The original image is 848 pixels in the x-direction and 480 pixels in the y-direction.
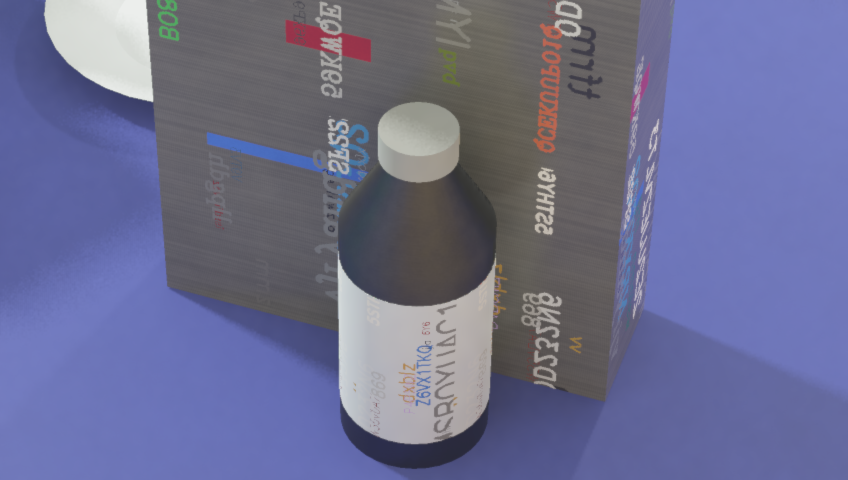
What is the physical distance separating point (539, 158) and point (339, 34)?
89 millimetres

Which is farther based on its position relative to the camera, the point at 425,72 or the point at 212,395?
the point at 212,395

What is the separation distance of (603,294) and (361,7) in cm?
15.4

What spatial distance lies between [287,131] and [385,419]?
4.71 inches

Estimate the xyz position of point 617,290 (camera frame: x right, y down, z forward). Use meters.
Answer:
(0.076, 0.020, 1.044)

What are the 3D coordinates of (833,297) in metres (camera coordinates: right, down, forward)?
(0.175, 0.025, 1.129)

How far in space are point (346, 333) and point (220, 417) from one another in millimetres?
80

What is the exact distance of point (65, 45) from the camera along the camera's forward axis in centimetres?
122.1

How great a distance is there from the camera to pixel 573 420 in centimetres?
107.6

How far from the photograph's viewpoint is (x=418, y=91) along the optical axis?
3.291ft

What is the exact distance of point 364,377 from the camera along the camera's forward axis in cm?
103.0

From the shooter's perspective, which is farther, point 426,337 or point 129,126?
point 129,126

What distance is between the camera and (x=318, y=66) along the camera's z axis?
1.012 metres

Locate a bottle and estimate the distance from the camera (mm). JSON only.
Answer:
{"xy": [416, 296], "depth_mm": 989}

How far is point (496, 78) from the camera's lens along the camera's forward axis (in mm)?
985

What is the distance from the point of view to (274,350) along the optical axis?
110.2cm

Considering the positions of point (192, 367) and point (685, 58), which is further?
point (685, 58)

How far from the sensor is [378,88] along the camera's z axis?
100.9 cm
